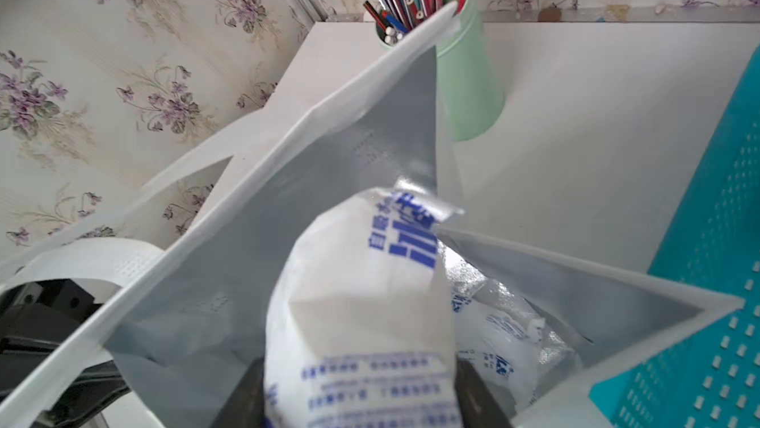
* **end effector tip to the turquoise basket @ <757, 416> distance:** 0.33 metres
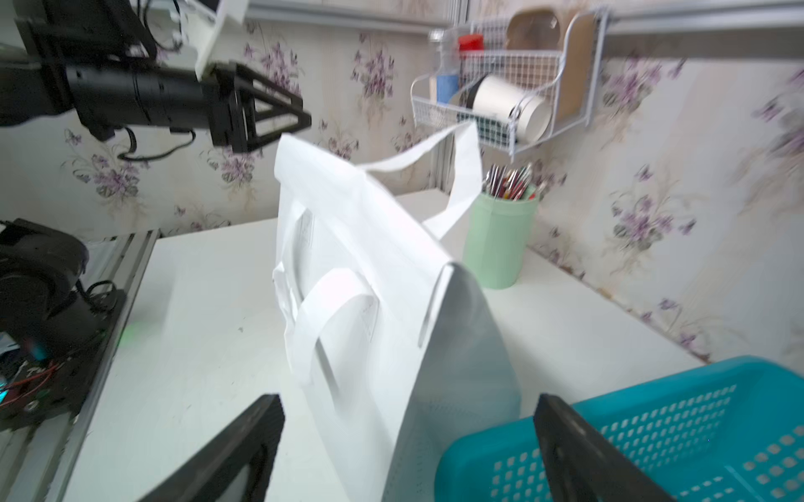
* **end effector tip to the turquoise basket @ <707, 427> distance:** 0.36 metres
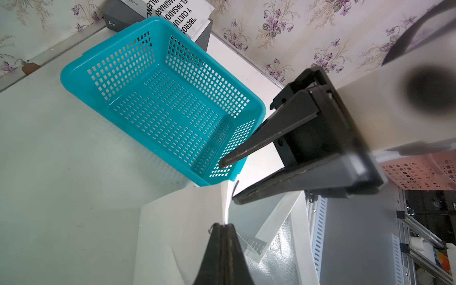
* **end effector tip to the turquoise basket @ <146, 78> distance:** 0.45 metres
